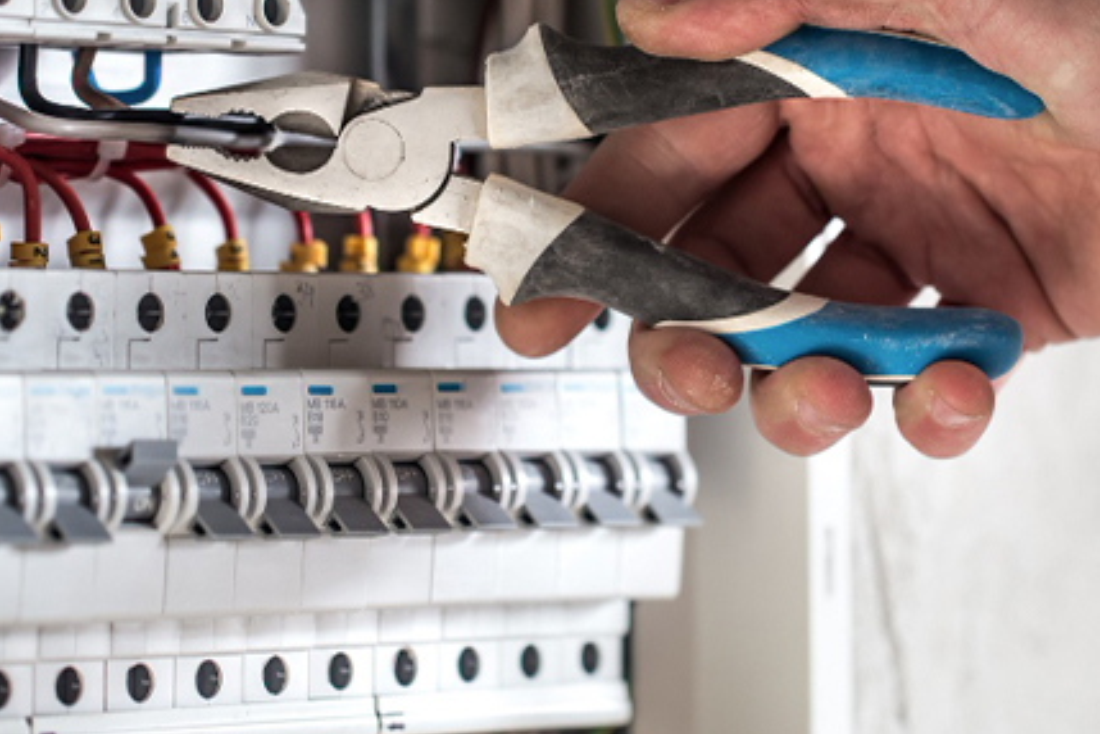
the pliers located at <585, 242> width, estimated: 6 centimeters
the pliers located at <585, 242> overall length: 19 centimeters
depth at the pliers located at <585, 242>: 64 centimeters
